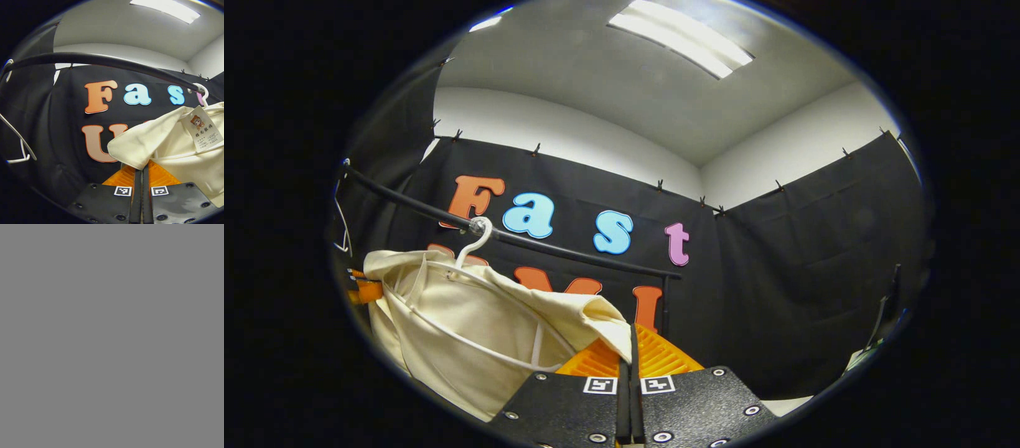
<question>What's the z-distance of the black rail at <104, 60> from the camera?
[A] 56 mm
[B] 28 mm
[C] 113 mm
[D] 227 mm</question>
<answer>[C] 113 mm</answer>
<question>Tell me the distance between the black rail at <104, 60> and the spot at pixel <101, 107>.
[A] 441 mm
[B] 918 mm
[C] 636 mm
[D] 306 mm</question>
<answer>[C] 636 mm</answer>
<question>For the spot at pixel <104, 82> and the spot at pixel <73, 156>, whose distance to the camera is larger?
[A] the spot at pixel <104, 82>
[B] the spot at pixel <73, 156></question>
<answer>[A] the spot at pixel <104, 82></answer>
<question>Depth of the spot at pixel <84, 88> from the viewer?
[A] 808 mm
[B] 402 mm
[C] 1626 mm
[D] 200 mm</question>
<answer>[A] 808 mm</answer>
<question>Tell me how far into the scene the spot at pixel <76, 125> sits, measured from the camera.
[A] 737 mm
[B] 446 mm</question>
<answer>[A] 737 mm</answer>
